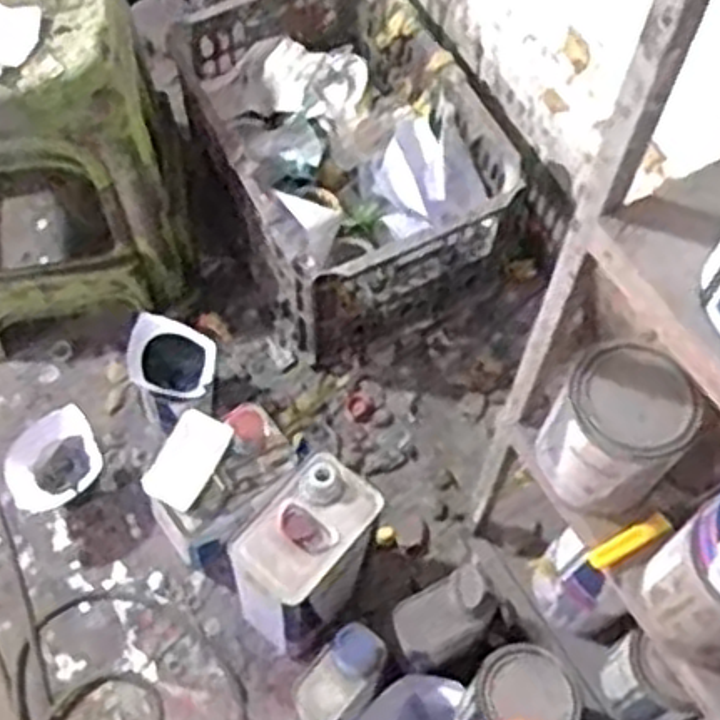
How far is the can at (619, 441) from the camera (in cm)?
88.8
